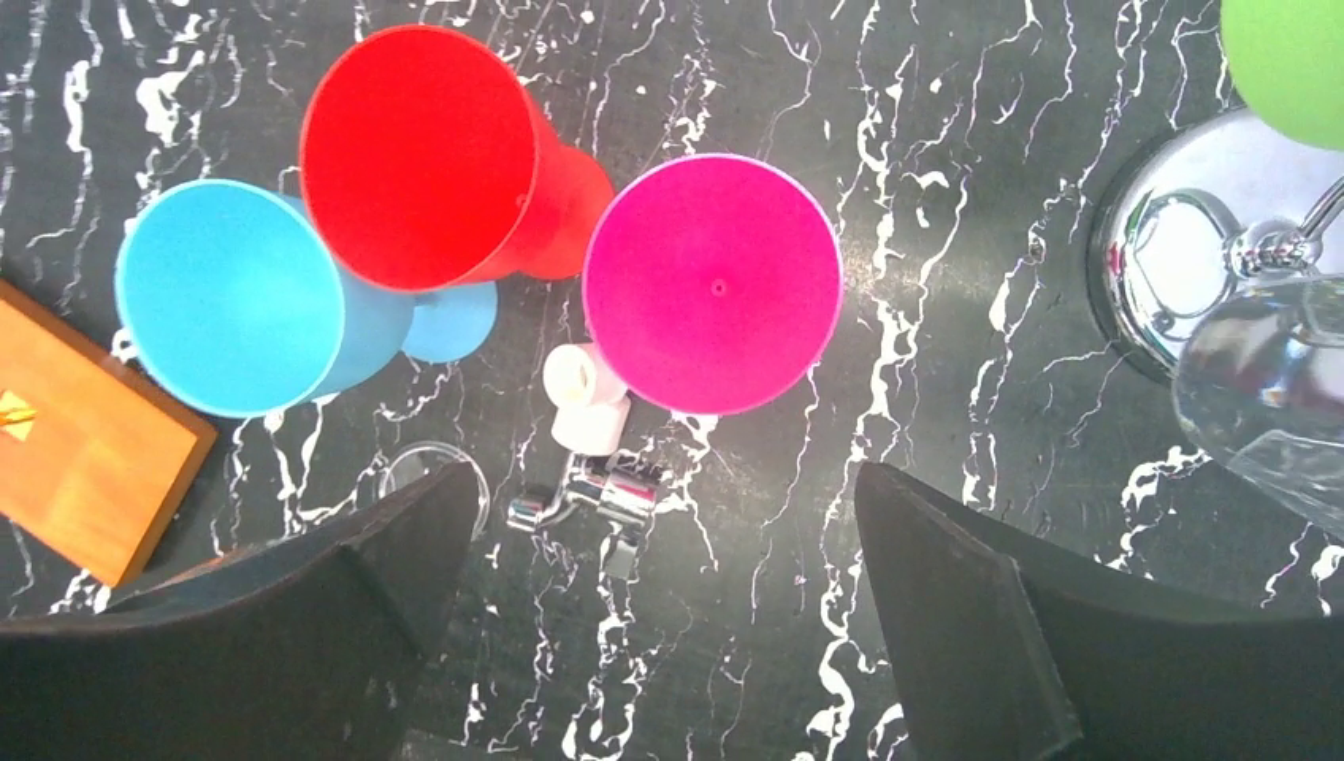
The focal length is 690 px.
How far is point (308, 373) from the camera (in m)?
0.284
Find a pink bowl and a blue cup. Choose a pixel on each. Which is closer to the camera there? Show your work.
Pink bowl: at (664, 249), depth ≈ 24.9 cm
Blue cup: at (263, 328), depth ≈ 28.6 cm
Compare the depths: 24.9 < 28.6
Closer: pink bowl
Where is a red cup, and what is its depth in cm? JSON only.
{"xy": [455, 198], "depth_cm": 29.5}
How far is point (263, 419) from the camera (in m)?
0.421
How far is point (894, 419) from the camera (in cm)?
38.3
